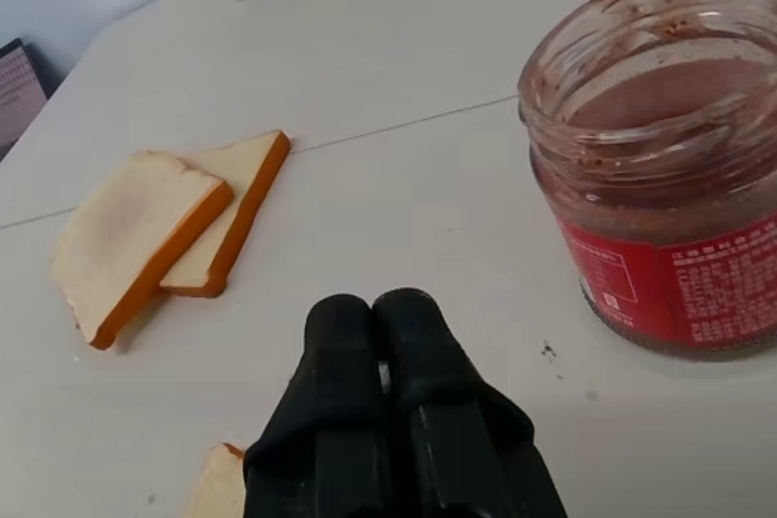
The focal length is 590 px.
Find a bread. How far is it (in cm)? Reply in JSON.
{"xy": [122, 239], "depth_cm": 33.8}
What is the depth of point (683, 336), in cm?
14.9
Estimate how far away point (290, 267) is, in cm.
27.5
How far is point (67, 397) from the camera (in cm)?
31.8
